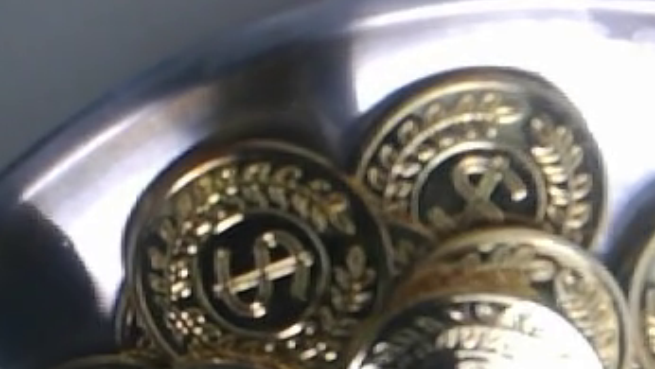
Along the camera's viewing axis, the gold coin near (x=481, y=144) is 12.1 cm out.
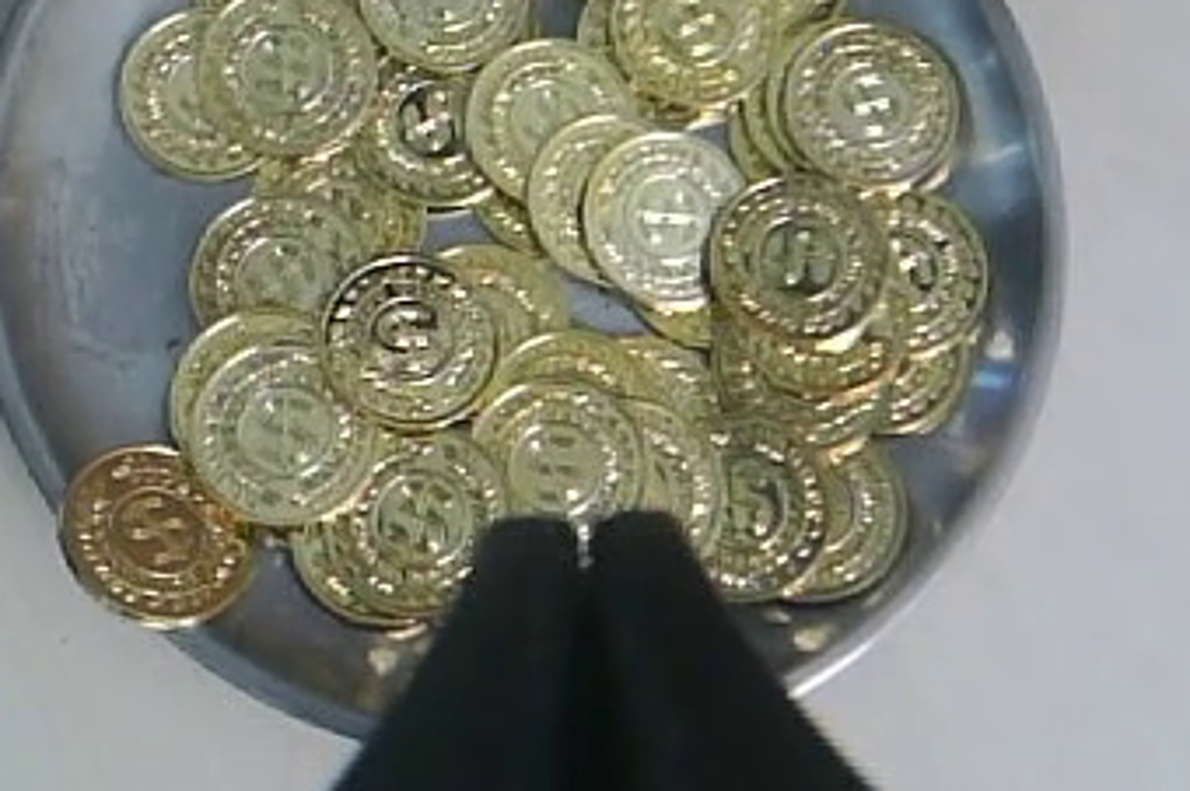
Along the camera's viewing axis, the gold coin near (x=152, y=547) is 29.7 cm out.
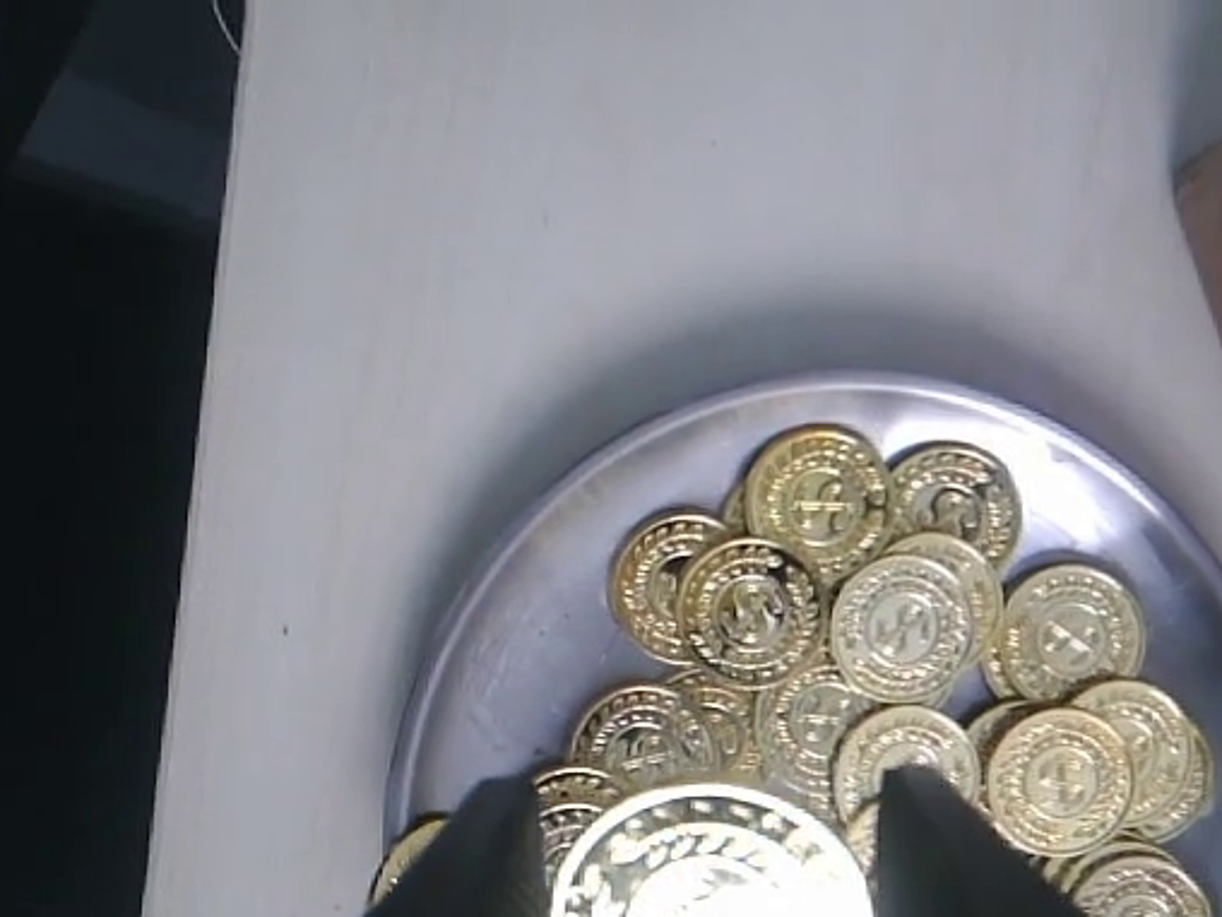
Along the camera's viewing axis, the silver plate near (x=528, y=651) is 26.0 cm out.
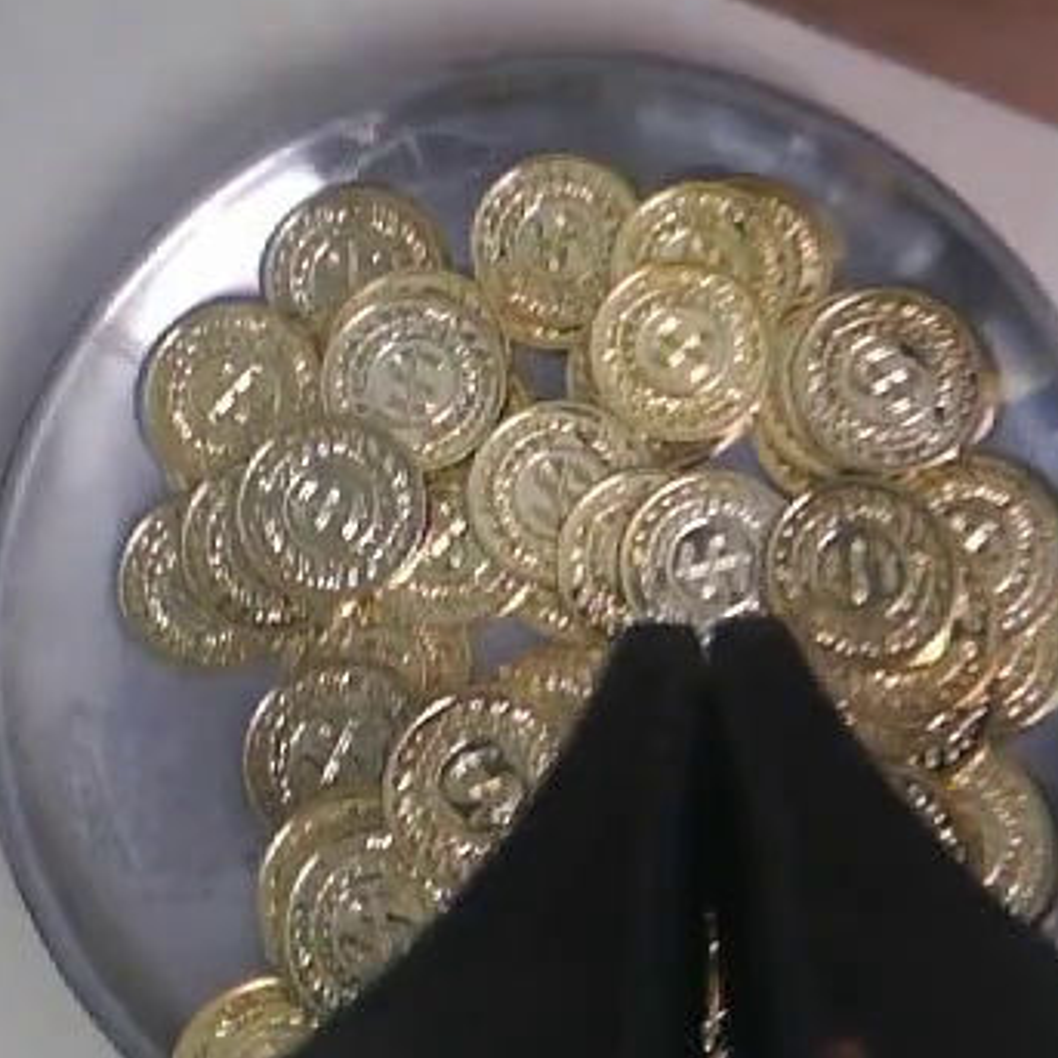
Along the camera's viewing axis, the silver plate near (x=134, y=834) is 26.7 cm out.
